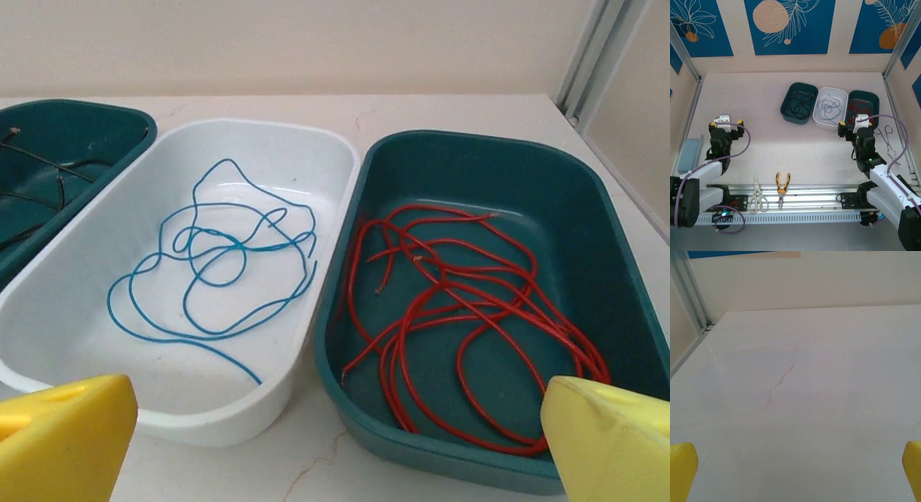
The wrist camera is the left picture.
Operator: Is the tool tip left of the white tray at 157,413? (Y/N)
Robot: N
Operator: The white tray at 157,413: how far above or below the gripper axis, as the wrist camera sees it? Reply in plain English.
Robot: On the wrist cam picture, the white tray at 157,413 is away from where the fingers aim, vertically, by 0.064 m down.
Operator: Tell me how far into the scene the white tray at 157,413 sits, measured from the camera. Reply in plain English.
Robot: From the viewpoint of this photo, the white tray at 157,413 is 0.170 m away.
